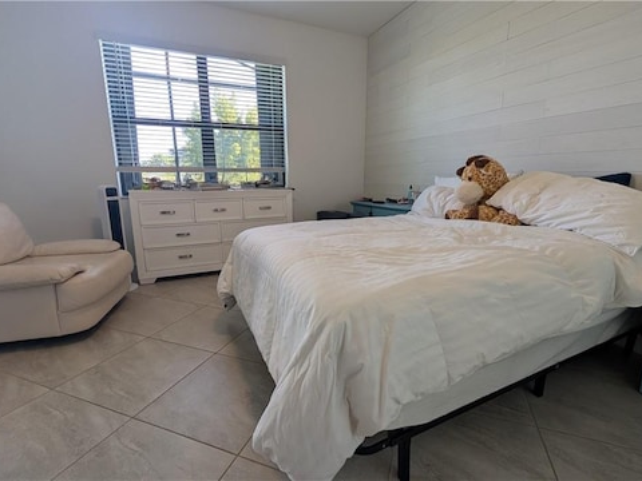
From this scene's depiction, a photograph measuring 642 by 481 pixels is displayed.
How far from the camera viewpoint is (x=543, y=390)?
1.38 metres

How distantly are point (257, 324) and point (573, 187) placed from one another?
66.2 inches

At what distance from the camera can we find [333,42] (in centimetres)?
355

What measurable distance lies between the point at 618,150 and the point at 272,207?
2.67 meters

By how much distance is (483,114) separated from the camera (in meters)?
2.36

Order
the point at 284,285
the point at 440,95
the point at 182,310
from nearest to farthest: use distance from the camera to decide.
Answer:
the point at 284,285 → the point at 182,310 → the point at 440,95

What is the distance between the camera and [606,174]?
1713 millimetres

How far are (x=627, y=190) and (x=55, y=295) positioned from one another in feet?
9.67

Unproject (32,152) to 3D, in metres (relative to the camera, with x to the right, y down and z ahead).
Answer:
(-2.47, -0.75, 2.66)

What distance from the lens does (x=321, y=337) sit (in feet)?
2.47

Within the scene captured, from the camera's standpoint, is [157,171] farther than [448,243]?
Yes

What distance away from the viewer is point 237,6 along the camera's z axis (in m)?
3.04

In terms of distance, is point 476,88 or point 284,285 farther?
point 476,88

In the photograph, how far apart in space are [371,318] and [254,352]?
116 cm

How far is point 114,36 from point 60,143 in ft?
3.47

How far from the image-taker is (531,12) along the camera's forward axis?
198 centimetres

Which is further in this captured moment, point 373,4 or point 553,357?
point 373,4

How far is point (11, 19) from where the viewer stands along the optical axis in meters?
2.46

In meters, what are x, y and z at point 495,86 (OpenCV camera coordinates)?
(1.30, -1.14, 2.25)

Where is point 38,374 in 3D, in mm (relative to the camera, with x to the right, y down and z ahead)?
(-1383, 659, 1518)

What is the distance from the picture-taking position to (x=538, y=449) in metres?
1.09

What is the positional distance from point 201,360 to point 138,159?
229cm

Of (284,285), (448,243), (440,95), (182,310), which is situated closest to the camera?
(284,285)
